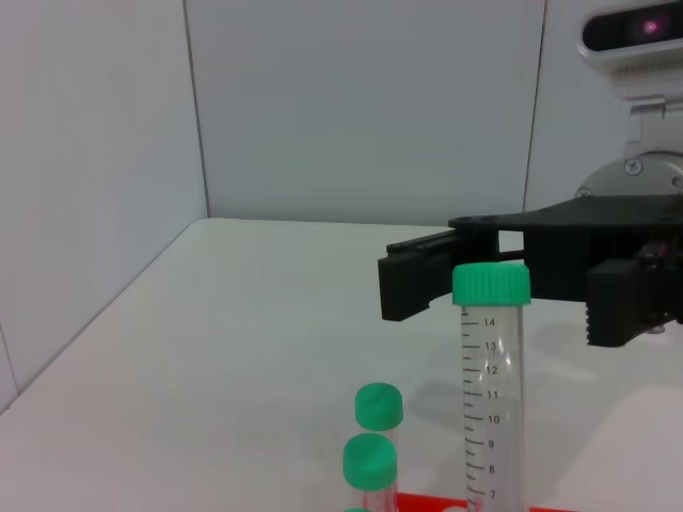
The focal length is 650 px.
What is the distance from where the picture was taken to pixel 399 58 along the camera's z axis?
0.698 metres

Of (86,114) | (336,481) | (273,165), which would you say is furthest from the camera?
(273,165)

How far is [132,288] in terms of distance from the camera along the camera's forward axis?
0.628 m

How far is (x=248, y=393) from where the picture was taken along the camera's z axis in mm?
478

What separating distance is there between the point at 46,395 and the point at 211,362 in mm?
120

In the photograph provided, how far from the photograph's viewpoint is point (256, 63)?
725mm

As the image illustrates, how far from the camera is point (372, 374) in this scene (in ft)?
1.631

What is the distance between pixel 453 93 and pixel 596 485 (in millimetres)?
444

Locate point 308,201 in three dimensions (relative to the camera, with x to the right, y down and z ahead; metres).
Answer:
(-0.030, -0.070, 0.784)

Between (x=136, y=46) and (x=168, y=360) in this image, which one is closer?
(x=168, y=360)

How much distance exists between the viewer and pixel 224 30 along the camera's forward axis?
2.349 feet

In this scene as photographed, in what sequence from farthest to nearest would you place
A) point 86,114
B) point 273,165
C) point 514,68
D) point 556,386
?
point 273,165 > point 514,68 > point 86,114 > point 556,386

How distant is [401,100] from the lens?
2.351ft

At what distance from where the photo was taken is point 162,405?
0.466 meters

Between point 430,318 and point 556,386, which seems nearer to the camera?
point 556,386

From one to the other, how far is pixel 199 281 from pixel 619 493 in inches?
16.20

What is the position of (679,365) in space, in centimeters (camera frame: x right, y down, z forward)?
(26.6, 8.2, 50.5)

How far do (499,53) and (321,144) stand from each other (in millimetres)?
215

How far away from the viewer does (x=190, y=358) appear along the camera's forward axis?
51.9 cm

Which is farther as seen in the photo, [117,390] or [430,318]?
[430,318]

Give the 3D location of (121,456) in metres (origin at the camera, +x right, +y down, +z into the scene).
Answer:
(-0.136, 0.127, 0.420)

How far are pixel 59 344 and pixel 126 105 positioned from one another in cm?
22.5

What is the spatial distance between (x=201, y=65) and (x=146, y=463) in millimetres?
474
